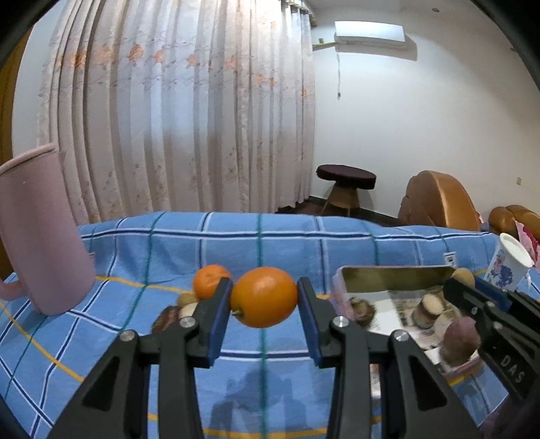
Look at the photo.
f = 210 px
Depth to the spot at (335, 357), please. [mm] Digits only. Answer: 63
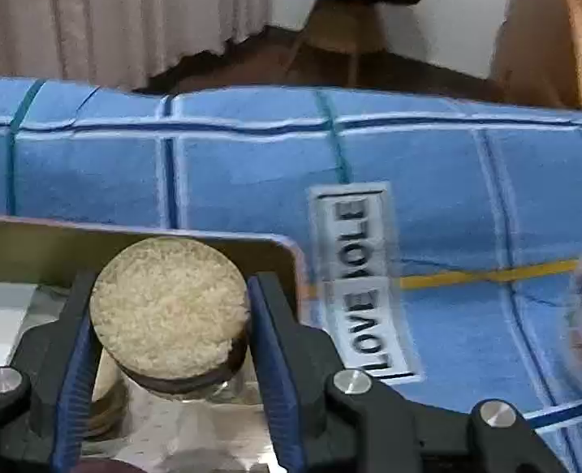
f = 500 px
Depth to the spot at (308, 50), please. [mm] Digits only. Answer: 1887
